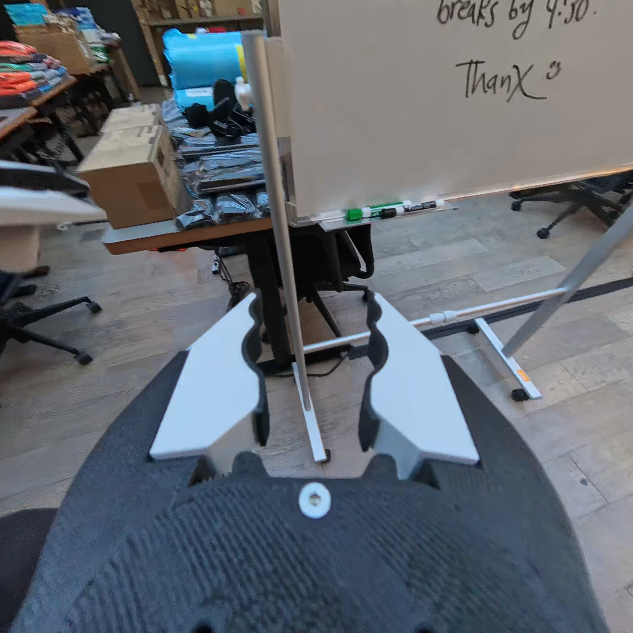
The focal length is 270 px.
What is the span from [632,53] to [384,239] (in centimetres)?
159.7

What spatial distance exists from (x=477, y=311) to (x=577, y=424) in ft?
2.438

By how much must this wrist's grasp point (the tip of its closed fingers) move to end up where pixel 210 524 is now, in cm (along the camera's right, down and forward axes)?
(-1.9, 5.1, -10.6)

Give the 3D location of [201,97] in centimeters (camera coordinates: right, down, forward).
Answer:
(-44.6, -84.8, 102.8)

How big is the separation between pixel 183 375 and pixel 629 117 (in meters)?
0.826

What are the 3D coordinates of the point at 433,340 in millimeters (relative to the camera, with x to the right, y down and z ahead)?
(610, 125, 1390)

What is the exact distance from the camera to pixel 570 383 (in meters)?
1.203

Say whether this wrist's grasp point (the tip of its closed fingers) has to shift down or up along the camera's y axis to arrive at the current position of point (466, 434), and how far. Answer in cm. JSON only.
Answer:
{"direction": "down", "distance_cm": 4.4}

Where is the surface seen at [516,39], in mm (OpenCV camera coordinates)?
(273, -379, 362)

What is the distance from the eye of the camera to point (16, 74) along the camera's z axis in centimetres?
198.5

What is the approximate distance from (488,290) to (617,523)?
3.624ft

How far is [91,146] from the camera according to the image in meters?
3.753

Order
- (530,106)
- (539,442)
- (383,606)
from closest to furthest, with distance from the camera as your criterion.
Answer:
(383,606) → (530,106) → (539,442)

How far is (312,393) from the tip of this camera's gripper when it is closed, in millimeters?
1143

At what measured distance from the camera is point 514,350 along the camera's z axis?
1.163 meters

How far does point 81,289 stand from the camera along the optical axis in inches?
70.02

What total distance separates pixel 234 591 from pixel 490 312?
1.762 metres

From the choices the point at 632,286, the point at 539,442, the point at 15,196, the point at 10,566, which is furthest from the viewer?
the point at 632,286

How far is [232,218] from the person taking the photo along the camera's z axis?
616mm

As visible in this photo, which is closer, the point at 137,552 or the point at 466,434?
the point at 137,552

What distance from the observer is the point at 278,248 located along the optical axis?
0.506m

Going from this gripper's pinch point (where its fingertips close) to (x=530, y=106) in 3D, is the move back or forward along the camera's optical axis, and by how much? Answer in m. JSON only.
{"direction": "forward", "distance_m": 0.279}

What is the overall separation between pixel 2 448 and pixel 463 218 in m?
3.026

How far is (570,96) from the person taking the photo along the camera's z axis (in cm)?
43.4

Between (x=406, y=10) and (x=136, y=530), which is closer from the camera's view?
(x=136, y=530)

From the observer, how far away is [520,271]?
1692mm

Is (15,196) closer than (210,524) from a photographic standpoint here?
No
